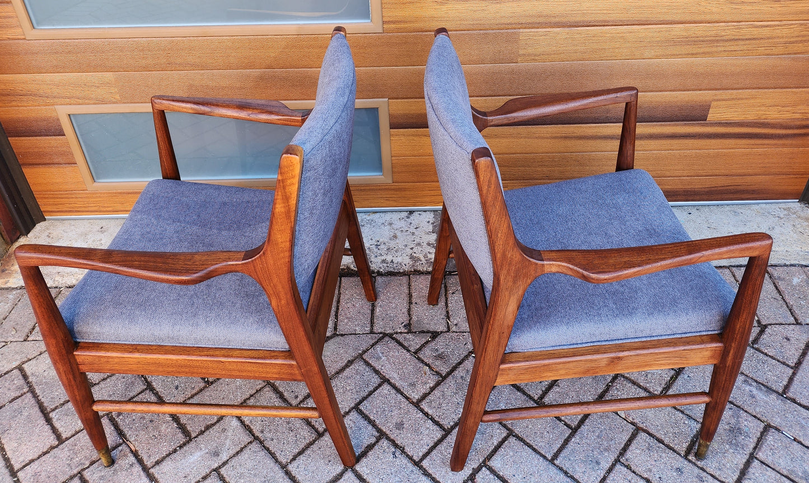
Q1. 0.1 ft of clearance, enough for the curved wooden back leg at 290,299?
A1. no

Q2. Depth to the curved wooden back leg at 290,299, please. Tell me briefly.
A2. Around 4.0 ft.

